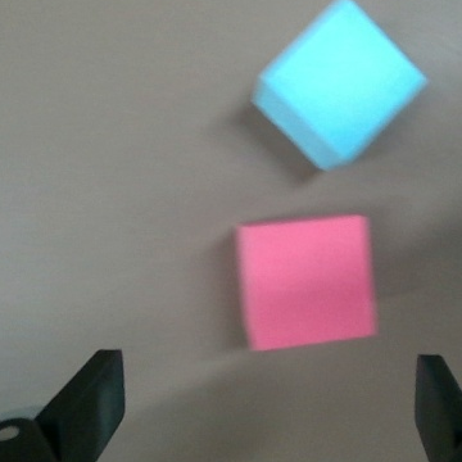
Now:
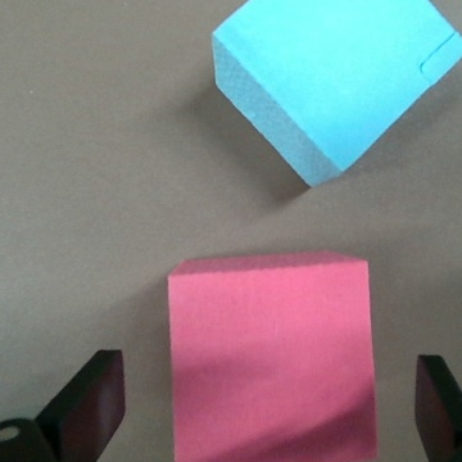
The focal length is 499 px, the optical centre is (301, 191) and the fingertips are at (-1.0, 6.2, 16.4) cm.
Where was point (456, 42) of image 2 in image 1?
[419, 77]
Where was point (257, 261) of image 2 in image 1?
[291, 220]
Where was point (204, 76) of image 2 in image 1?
[247, 98]
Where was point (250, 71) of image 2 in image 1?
[287, 99]
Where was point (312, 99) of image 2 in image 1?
[326, 115]
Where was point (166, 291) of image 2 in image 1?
[228, 244]
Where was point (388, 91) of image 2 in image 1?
[375, 109]
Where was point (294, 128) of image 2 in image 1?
[314, 134]
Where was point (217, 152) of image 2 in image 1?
[258, 149]
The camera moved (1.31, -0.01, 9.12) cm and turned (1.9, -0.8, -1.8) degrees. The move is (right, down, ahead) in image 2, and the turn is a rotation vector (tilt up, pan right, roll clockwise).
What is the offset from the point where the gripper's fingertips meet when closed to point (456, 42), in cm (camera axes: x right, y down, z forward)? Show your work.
Same point in image 1: (419, 77)
Lens distortion: small
Corrected for the turn = (419, 77) rotated by (-1.9, 0.8, 1.8) degrees = (429, 98)
Parallax in y = 98 − 42 = 56 px
Pixels from centre = 98 − 191 = -93 px
Depth = (focal length × move down − pixels from centre × move ahead) / parallax = (499 × (-0.01) − (-93) × 9.12) / 56 = (-4.99 − (-848.16)) / 56 = 843.17 / 56 = 15.1 cm
Right of the camera = (x − centre x) × depth / focal length = (456 − 301) × 15.1 / 499 = 4.7 cm
Down from the camera = (y − centre y) × depth / focal length = (42 − 191) × 15.1 / 499 = -4.5 cm
Offset = (right, down, depth) − fingertips = (4.7, -4.5, 15.1) − (-1.0, 6.2, 16.4) = (5.7, -10.7, -1.3) cm
If I closed now, would that point be between the fingertips? no
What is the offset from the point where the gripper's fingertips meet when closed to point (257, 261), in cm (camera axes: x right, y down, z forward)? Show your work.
Same point in image 1: (291, 220)
Lens distortion: small
Corrected for the turn = (291, 220) rotated by (-1.9, 0.8, 1.8) degrees = (297, 236)
Parallax in x = 297 − 257 = 40 px
Pixels from centre = 297 − 301 = -4 px
Depth = (focal length × move right − pixels from centre × move ahead) / parallax = (499 × 1.31 − (-4) × 9.12) / 40 = (653.69 − (-36.48)) / 40 = 690.17 / 40 = 17.3 cm
Right of the camera = (x − centre x) × depth / focal length = (257 − 301) × 17.3 / 499 = -1.5 cm
Down from the camera = (y − centre y) × depth / focal length = (261 − 191) × 17.3 / 499 = 2.4 cm
Offset = (right, down, depth) − fingertips = (-1.5, 2.4, 17.3) − (-1.0, 6.2, 16.4) = (-0.5, -3.8, 0.9) cm
If I closed now, would that point be between the fingertips? no
